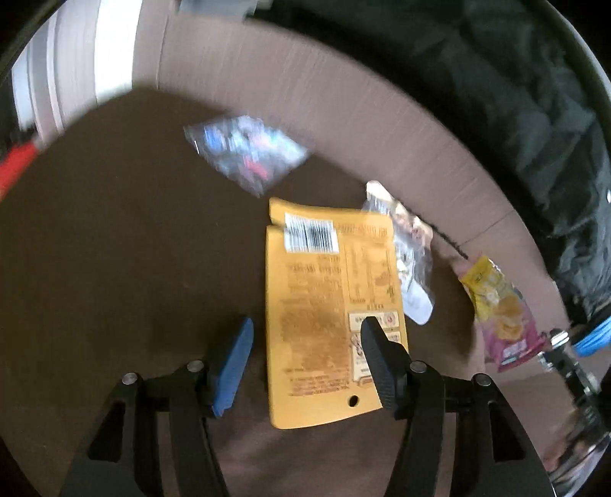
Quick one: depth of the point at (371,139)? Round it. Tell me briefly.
The camera is separated from the point at (371,139) by 21 centimetres.
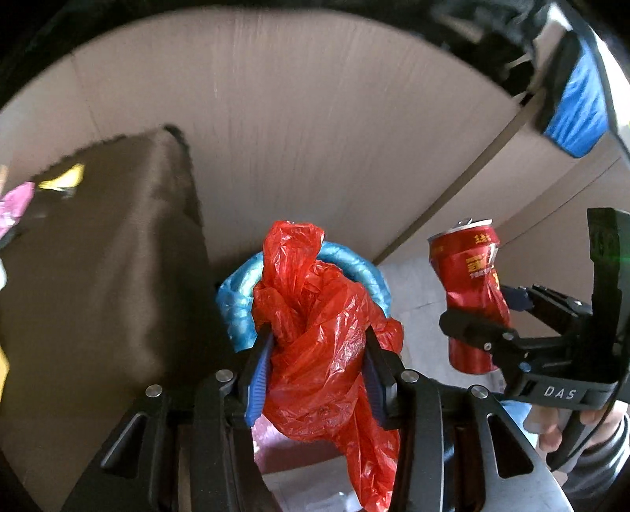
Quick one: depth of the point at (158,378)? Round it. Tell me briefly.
The camera is separated from the point at (158,378) by 9 centimetres.
